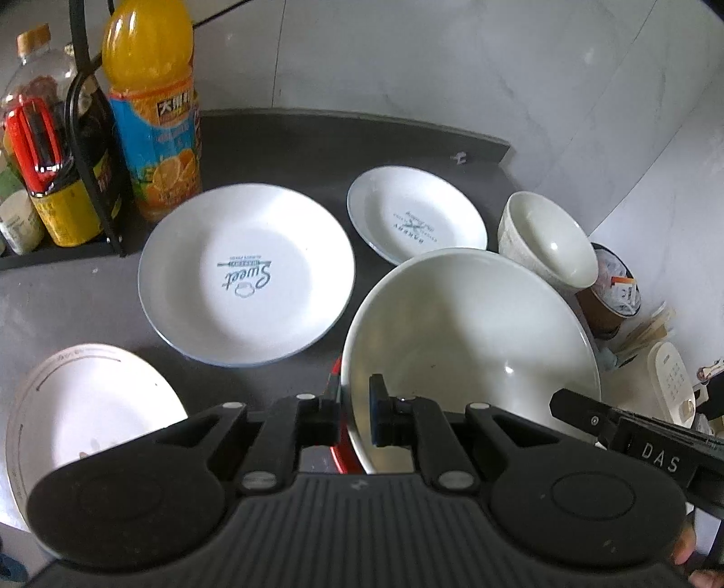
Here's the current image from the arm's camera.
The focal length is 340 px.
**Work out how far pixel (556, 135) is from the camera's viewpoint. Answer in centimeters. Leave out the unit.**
55.0

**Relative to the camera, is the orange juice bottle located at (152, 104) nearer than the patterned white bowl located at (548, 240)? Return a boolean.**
true

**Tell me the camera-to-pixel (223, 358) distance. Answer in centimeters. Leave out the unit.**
25.9

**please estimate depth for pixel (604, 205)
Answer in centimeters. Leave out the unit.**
79.1

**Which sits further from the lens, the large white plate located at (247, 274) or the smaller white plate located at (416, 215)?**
smaller white plate

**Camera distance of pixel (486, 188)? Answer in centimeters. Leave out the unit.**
52.6

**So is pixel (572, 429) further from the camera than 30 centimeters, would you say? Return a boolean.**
false

